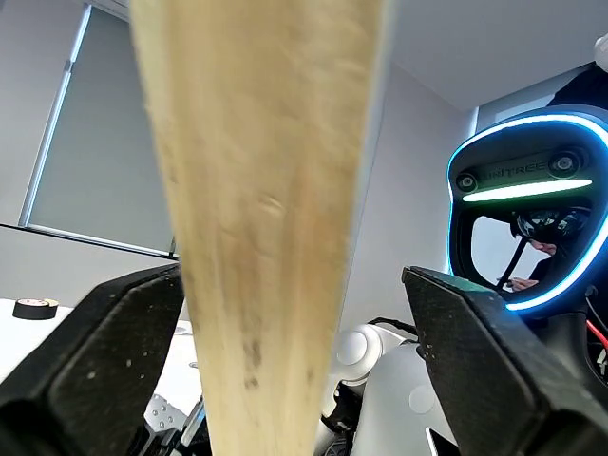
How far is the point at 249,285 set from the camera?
0.232ft

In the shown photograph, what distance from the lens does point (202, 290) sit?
0.241ft

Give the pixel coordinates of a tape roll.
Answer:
(38,306)

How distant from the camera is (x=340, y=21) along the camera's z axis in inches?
1.75

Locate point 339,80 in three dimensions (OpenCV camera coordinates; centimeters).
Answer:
(0.6, -2.9, 4.9)

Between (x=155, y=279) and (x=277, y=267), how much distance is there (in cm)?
3.5

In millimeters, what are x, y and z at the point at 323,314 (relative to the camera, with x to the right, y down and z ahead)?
(5, 17, 73)

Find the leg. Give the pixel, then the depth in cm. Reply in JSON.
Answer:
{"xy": [267, 190], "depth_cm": 6.1}

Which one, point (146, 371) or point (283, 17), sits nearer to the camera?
point (283, 17)

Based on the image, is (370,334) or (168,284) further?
(370,334)

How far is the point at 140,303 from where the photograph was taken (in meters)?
0.07

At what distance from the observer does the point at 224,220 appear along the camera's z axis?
6.5cm

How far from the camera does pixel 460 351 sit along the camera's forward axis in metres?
0.07

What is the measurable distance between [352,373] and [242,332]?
267 mm

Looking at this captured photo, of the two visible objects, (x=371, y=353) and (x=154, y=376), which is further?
(x=371, y=353)

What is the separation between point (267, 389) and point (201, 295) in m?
0.03

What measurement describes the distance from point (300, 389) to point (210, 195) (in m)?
0.06

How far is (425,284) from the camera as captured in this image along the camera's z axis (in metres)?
0.09

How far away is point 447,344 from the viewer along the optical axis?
0.240 ft
